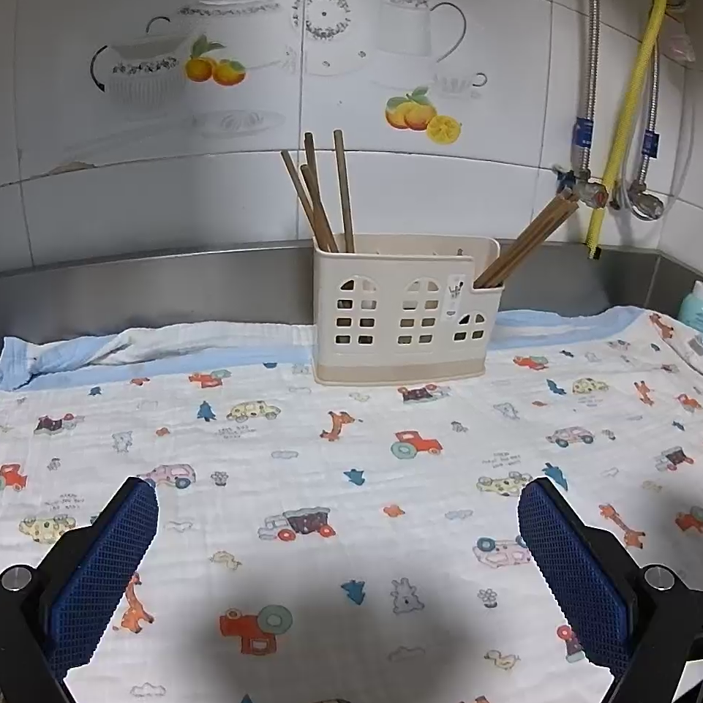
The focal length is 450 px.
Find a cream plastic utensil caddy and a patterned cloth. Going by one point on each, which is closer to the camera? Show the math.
Cream plastic utensil caddy: at (399, 309), depth: about 42.8 cm
Patterned cloth: at (339, 632), depth: about 23.8 cm
Compare the depths: 23.8 < 42.8
Closer: patterned cloth
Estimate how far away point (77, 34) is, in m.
0.332
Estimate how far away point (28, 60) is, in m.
0.327
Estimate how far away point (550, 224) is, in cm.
36.5
